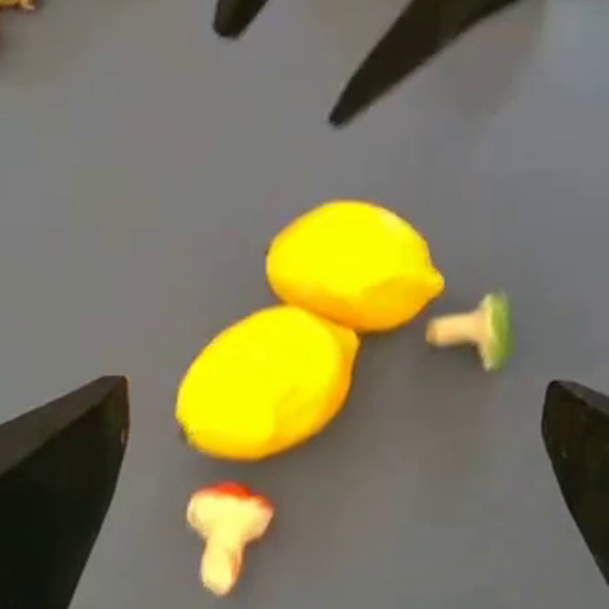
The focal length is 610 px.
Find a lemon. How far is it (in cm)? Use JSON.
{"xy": [266, 385], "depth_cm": 21.0}
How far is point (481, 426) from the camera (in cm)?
24.3
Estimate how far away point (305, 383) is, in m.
0.213
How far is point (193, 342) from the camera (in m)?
0.270
